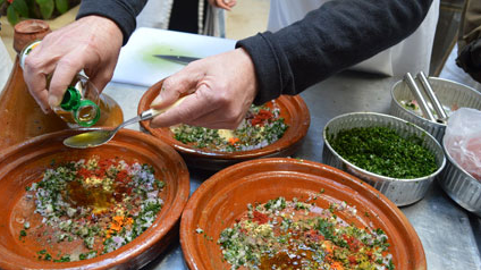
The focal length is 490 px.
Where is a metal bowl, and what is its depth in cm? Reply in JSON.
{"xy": [374, 179], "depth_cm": 63.5}
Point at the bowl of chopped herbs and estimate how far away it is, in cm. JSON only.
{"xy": [385, 153], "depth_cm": 69.4}
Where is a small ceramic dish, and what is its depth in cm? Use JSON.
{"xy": [9, 204], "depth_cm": 62.3}
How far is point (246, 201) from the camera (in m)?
0.65
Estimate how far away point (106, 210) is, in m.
0.62
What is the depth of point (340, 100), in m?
0.89
